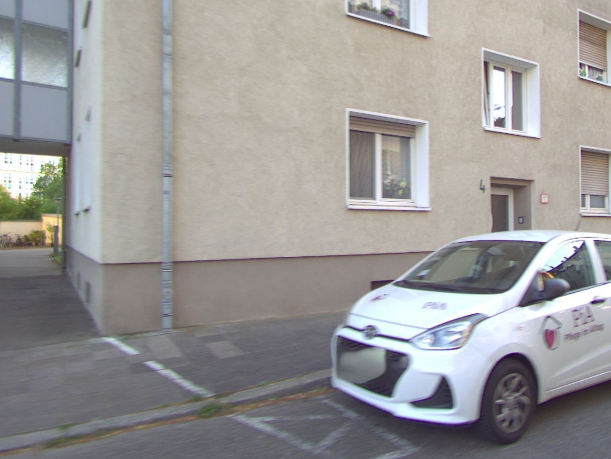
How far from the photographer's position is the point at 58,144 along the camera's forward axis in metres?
13.3

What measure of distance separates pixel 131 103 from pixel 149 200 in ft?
3.97

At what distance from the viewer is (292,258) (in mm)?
7192

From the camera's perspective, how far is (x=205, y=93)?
6502 millimetres

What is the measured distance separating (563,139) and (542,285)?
825 cm

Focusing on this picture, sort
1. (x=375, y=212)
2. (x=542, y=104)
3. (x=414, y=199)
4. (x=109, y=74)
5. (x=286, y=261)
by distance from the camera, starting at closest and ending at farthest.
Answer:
(x=109, y=74) → (x=286, y=261) → (x=375, y=212) → (x=414, y=199) → (x=542, y=104)

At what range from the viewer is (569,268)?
13.8 feet

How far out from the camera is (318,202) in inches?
291

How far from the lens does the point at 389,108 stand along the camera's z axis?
800 centimetres

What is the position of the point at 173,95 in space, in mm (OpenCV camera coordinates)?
(-1748, -1711, 6252)

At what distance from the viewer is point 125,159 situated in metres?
6.03

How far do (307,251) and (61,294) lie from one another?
474cm

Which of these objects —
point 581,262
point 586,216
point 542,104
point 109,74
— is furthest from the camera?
point 586,216

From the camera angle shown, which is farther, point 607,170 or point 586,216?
point 607,170

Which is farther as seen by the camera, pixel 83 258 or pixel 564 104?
pixel 564 104

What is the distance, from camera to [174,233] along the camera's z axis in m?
6.35

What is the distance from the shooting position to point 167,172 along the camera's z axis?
619 cm

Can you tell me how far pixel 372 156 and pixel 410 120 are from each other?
1.13m

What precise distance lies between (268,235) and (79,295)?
4067mm

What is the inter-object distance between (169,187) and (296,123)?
214 centimetres

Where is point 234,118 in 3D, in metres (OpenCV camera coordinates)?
(-1.00, -1.51, 6.70)

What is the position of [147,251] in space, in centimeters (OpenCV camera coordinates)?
(-205, 28, 619)
